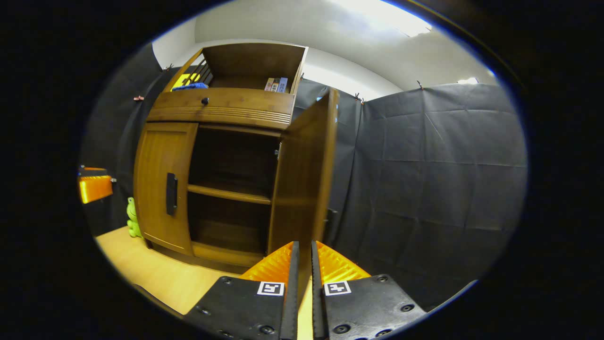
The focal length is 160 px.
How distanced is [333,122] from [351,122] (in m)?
1.109

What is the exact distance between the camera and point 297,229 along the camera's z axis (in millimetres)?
201

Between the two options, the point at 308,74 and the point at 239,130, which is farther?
the point at 308,74

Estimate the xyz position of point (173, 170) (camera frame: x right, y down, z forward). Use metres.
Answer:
(-0.401, -0.011, 0.342)

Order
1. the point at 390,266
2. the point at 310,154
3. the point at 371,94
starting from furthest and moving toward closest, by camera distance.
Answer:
the point at 371,94 → the point at 390,266 → the point at 310,154

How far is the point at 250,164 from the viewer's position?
741 millimetres

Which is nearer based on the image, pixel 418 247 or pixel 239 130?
pixel 239 130

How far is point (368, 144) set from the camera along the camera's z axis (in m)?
1.030

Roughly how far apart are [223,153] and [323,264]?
76.1 centimetres

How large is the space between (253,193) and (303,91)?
3.096ft

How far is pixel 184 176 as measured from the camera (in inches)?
13.91

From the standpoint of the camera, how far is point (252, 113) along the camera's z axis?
39.9 centimetres

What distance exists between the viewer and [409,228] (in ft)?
2.109

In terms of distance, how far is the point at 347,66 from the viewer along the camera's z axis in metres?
1.479

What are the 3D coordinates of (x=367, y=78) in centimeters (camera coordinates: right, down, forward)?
(89.6, -149.6, 156.7)

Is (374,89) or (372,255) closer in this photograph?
(372,255)

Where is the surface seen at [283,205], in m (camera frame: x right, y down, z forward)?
(-0.040, 0.072, 0.297)

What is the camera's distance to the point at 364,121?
3.607 ft

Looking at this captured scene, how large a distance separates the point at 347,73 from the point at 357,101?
2.397 ft

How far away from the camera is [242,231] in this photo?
0.710 meters

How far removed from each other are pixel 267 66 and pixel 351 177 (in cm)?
106.1

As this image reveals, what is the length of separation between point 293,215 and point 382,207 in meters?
0.821

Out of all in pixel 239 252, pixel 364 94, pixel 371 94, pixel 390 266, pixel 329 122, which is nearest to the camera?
pixel 329 122
